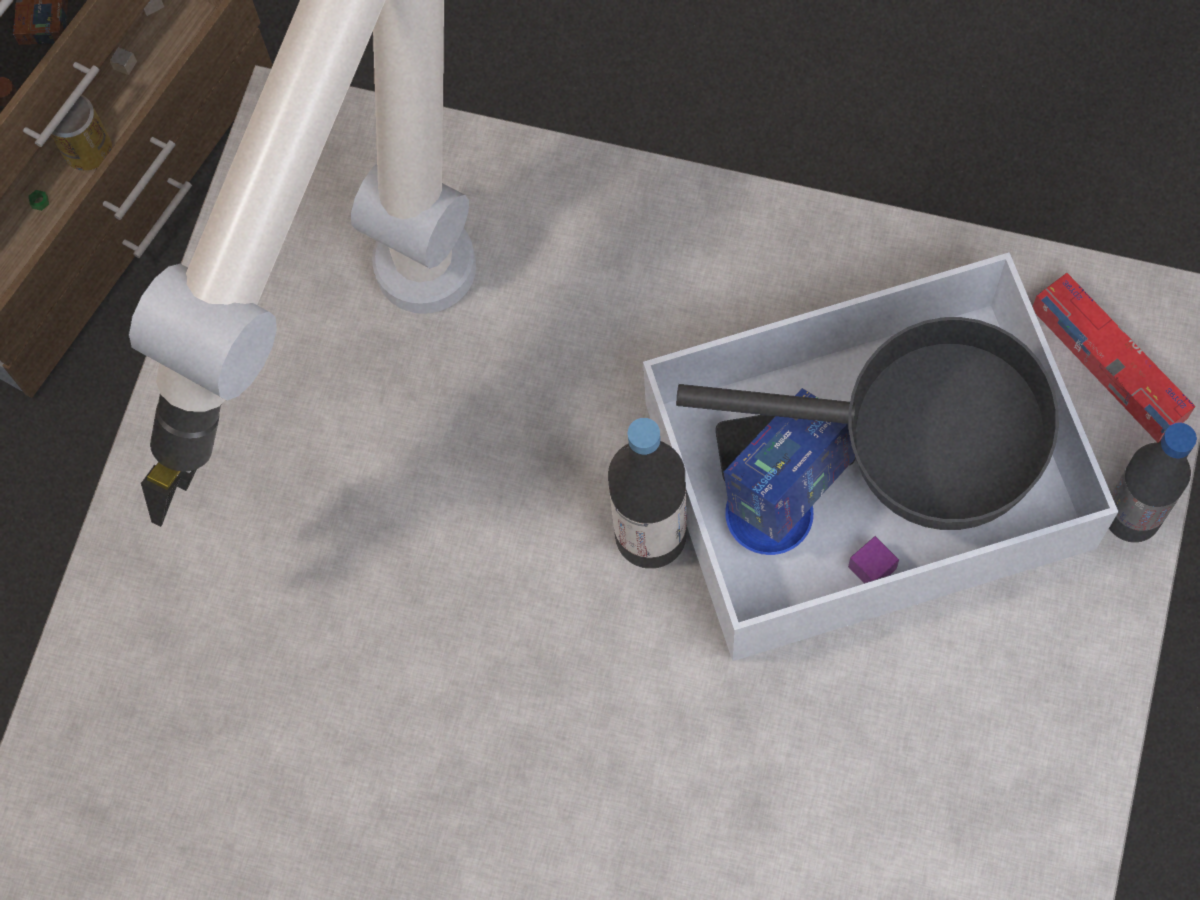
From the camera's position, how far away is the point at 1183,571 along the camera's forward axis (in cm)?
295.6

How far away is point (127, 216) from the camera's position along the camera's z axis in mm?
3102

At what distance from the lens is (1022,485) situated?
207.8 centimetres

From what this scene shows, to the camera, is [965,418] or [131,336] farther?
[965,418]

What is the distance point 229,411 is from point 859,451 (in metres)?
0.689

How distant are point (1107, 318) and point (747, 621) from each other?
537mm

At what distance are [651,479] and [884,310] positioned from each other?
372 millimetres

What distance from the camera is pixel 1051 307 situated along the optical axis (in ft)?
7.276

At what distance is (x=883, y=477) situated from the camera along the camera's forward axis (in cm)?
209.8

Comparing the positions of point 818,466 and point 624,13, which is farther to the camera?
point 624,13

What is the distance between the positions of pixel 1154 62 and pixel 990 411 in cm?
137.3

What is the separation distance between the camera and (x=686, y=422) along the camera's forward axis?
7.310ft

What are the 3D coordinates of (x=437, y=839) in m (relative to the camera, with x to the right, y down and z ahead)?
(-0.164, 0.393, 2.085)

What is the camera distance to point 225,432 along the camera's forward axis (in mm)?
2251

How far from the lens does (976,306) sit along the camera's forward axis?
2249 millimetres

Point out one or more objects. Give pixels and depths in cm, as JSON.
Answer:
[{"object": "block", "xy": [873, 561], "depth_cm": 212.7}]

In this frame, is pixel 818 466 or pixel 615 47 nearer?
pixel 818 466

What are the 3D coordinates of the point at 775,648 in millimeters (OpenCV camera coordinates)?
(182, 206, 2139)
